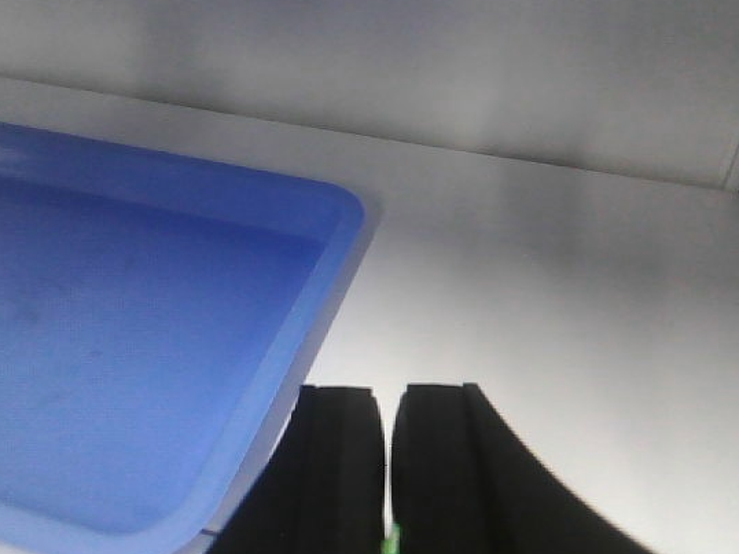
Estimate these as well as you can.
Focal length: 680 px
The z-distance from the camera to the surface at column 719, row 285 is 42.1 cm.
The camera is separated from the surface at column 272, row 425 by 32.4 cm.
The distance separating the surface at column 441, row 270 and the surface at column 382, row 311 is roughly 5.4 cm.
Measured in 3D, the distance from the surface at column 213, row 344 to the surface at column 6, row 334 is 10.7 cm.
